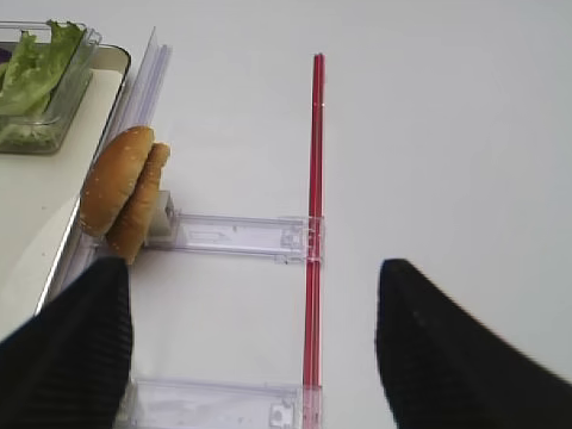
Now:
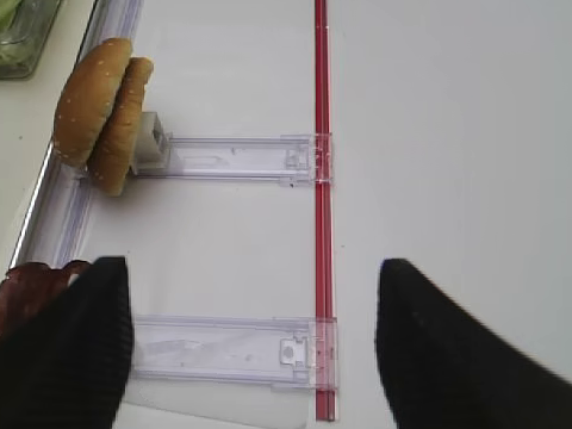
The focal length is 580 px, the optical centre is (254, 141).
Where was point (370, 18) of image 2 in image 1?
[360, 115]
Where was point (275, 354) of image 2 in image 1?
[265, 417]
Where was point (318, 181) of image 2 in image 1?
[310, 260]
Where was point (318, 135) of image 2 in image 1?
[311, 217]
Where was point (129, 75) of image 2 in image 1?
[150, 159]
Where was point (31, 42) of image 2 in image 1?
[61, 123]
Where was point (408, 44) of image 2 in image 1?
[393, 140]
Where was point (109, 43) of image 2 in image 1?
[134, 131]
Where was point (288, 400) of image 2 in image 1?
out of view
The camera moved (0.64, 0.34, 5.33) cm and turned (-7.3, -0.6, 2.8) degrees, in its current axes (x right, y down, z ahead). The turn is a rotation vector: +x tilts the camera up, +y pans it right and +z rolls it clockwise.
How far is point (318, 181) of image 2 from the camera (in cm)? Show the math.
Same point in image 1: (310, 260)
Lens distortion: small
Without the rotation = (310, 260) rotated by (7.3, 0.6, -2.8) degrees = (319, 182)
Disparity in x = 319 − 318 = 1 px, too small to triangulate
Depth ≈ 39.2 cm
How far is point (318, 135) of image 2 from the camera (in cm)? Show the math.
Same point in image 1: (311, 217)
Lens distortion: small
Without the rotation = (311, 217) rotated by (7.3, 0.6, -2.8) degrees = (318, 140)
Disparity in y = 140 − 135 = 5 px, too small to triangulate
Depth ≈ 41.5 cm
